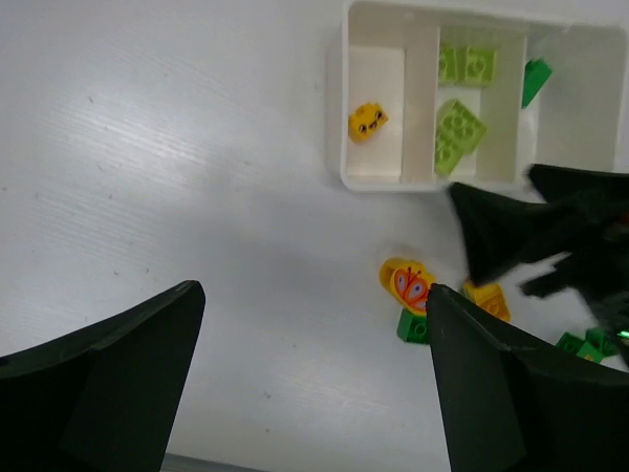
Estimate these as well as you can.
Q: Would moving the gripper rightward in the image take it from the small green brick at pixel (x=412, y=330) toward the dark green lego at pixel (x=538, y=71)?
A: yes
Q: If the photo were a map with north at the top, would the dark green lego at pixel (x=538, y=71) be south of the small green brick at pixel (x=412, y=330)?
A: no
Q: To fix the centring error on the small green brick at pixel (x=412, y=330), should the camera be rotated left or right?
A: right
